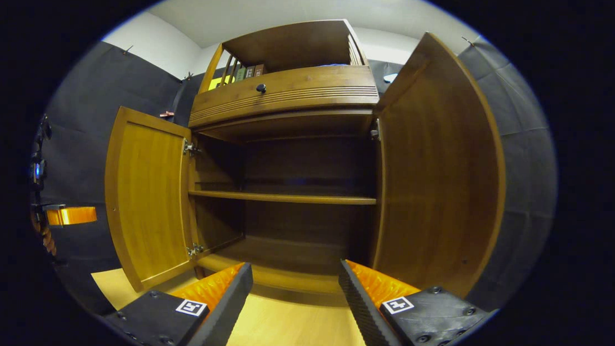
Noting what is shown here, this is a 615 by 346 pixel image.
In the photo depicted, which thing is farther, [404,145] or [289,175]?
[289,175]

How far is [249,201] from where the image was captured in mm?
821

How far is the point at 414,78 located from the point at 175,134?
57.3 centimetres

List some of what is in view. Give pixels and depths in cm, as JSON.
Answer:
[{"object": "small knob", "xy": [261, 88], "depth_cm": 40.2}]

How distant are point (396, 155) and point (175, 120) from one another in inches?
49.74

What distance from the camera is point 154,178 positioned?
340 millimetres

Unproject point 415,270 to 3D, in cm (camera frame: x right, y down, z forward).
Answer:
(14.8, 14.0, 17.0)

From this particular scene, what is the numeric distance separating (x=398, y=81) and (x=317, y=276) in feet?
1.98

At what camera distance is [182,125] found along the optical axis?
0.91m

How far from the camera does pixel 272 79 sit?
0.42m

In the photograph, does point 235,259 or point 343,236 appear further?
point 343,236

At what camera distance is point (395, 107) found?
0.833 feet

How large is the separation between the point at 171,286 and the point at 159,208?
1.211ft

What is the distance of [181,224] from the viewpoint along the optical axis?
429 millimetres

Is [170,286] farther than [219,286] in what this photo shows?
Yes

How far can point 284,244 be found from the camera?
75.2 centimetres

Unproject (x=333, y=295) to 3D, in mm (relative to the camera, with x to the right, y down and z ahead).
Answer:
(96, 450, 448)

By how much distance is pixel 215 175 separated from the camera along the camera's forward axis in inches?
23.73
